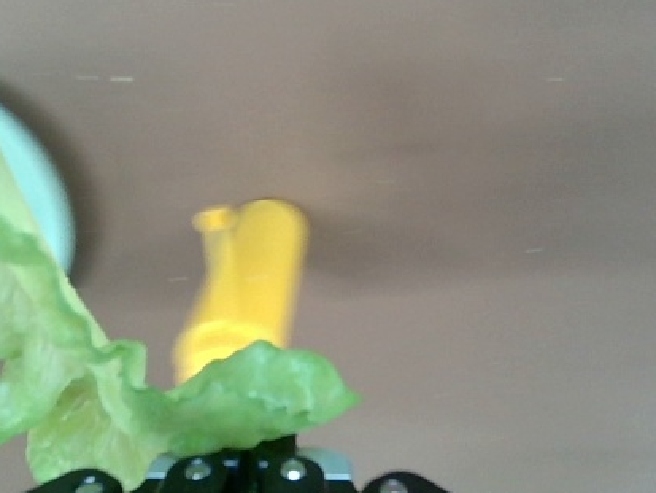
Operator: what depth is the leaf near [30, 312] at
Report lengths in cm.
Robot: Around 14.7cm
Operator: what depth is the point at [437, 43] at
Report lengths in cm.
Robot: Around 34.7cm
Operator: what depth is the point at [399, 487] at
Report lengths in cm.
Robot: Around 11.2cm
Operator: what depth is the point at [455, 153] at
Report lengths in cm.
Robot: Around 37.8cm
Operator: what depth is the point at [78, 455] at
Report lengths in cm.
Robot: Around 16.1cm
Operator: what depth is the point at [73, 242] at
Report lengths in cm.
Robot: Around 44.0cm
